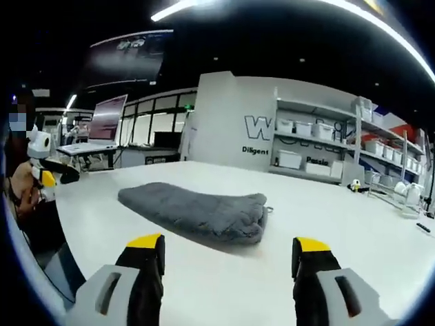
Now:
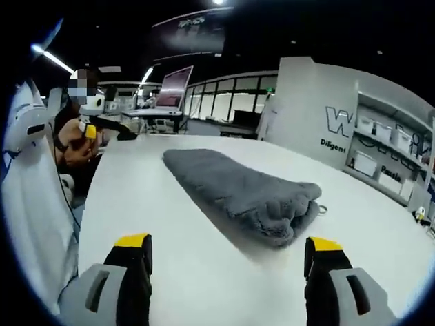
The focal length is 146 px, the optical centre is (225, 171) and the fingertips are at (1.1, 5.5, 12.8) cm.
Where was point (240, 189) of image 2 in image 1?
[211, 213]
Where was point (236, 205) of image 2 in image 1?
[218, 225]
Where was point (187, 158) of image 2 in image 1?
[145, 195]
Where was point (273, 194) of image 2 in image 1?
[237, 210]
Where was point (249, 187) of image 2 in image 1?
[216, 210]
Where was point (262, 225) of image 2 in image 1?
[243, 231]
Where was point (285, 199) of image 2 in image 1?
[248, 211]
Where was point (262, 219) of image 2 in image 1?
[241, 228]
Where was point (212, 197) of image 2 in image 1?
[193, 225]
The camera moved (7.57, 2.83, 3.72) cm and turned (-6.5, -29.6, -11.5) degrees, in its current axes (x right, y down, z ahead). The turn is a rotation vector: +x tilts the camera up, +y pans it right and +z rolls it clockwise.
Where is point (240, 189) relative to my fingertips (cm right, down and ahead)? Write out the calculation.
Same point in image 1: (211, 213)
Lens distortion: small
Without the rotation = (211, 213) rotated by (6.5, 29.6, 11.5) degrees = (282, 202)
Shift in x = 282 - 240 = 42 px
Pixels from centre = 282 - 225 = 57 px
Depth = (focal length · move right - pixels from centre · move ahead) / shift = (146 · 7.57 - 57 · 3.72) / 42 = (1105.22 - 212.04) / 42 = 893.18 / 42 = 21.3 cm
Right of the camera = (x - centre x) · depth / focal length = (240 - 225) · 21.3 / 146 = 2.2 cm
Down from the camera = (y - centre y) · depth / focal length = (189 - 171) · 21.3 / 146 = 2.6 cm
From the fingertips = (right, down, depth) - fingertips = (2.2, 2.6, 21.3) - (1.1, 5.5, 12.8) = (1.1, -2.9, 8.5) cm
Between the fingers? no
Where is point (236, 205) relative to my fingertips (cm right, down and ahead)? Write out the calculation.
Same point in image 1: (218, 225)
Lens distortion: small
Without the rotation = (218, 225) rotated by (6.5, 29.6, 11.5) degrees = (287, 216)
Shift in x = 287 - 236 = 51 px
Pixels from centre = 287 - 225 = 62 px
Depth = (focal length · move right - pixels from centre · move ahead) / shift = (146 · 7.57 - 62 · 3.72) / 51 = (1105.22 - 230.64) / 51 = 874.58 / 51 = 17.1 cm
Right of the camera = (x - centre x) · depth / focal length = (236 - 225) · 17.1 / 146 = 1.3 cm
Down from the camera = (y - centre y) · depth / focal length = (205 - 171) · 17.1 / 146 = 4.0 cm
From the fingertips = (right, down, depth) - fingertips = (1.3, 4.0, 17.1) - (1.1, 5.5, 12.8) = (0.2, -1.5, 4.3) cm
Between the fingers? no
